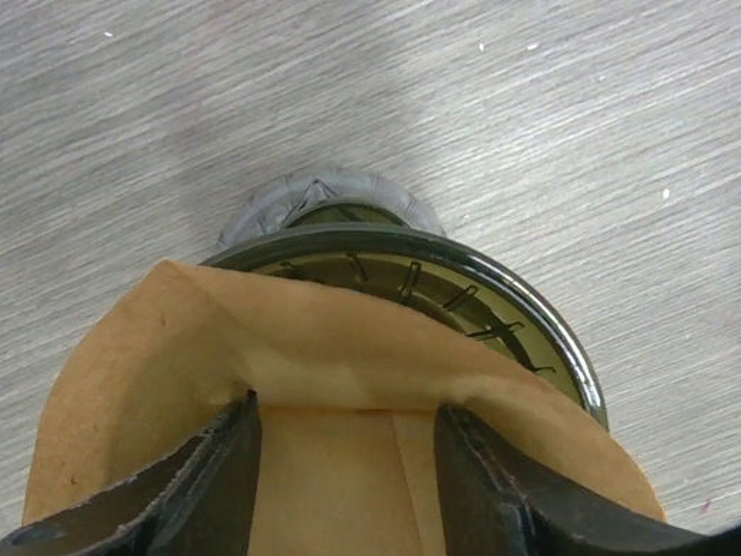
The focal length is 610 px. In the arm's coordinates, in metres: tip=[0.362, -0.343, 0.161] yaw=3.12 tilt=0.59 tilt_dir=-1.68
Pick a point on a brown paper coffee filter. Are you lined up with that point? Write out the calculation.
Brown paper coffee filter: pixel (364, 480)
Where the gripper would land: (349, 415)
Gap right in the image: about 0.003 m
Gap up in the image: about -0.011 m
Image right, in the arm's axes = (cos(yaw), sin(yaw)) = (cos(3.12), sin(3.12)) = (-1.000, 0.022)
Image up, in the arm's axes = (-sin(yaw), cos(yaw)) = (-0.022, -1.000)
Move = gap right * image right + gap up * image up = 0.003 * (-1.000, 0.022) + (-0.011) * (-0.022, -1.000) = (-0.003, 0.011) m
New position = tip + move = (0.362, -0.343) + (-0.003, 0.011) = (0.359, -0.332) m
Distance to move = sqrt((-0.003)^2 + 0.011^2) = 0.011 m
Lined up (within 0.02 m)? 0.011 < 0.02, so yes
